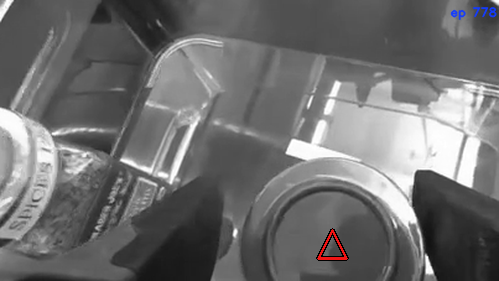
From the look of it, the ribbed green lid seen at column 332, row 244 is 96 millimeters from the camera.
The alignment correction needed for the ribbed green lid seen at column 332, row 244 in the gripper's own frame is 2 millimeters right and 6 millimeters down.
